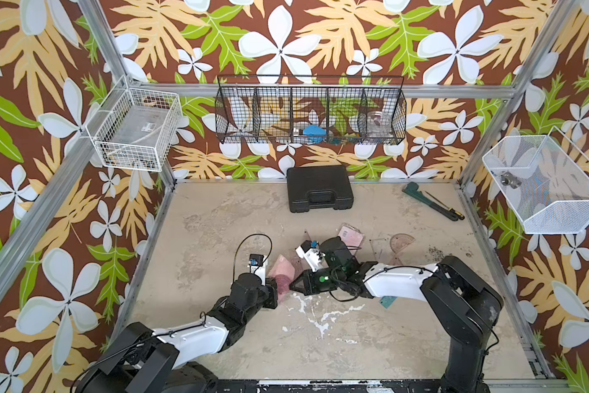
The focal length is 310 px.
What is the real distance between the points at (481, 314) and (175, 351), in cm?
48.5
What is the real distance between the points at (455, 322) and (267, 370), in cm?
51.9
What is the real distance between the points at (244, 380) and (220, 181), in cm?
76.4
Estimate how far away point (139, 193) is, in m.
1.06
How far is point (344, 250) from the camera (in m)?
0.75
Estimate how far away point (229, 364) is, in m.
0.81
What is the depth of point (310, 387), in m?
0.78
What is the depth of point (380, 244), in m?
1.05
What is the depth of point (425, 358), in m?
0.82
